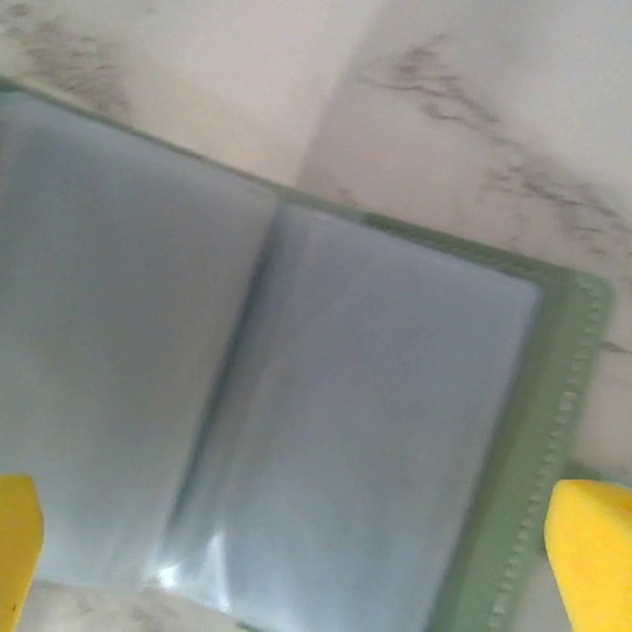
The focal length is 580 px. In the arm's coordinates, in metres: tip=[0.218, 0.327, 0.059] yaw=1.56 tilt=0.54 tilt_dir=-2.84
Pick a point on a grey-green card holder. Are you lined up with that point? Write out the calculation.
Grey-green card holder: at (562, 412)
Where the gripper would land: (330, 450)
Offset right in the picture ≈ 0.053 m
Offset up in the picture ≈ 0.011 m
Picture right, in the arm's axes = (cos(yaw), sin(yaw)) = (cos(1.56), sin(1.56)) = (0.011, 1.000)
Picture up, in the arm's axes = (-sin(yaw), cos(yaw)) = (-1.000, 0.011)
Move = offset right × picture right + offset up × picture up = 0.053 × (0.011, 1.000) + 0.011 × (-1.000, 0.011) = (-0.010, 0.053) m
Target = tip + move = (0.218, 0.327) + (-0.010, 0.053) = (0.208, 0.380) m
Length of the move = √((-0.010)² + 0.053²) = 0.054 m
Lined up (within 0.02 m)? 0.054 ≥ 0.02, so no
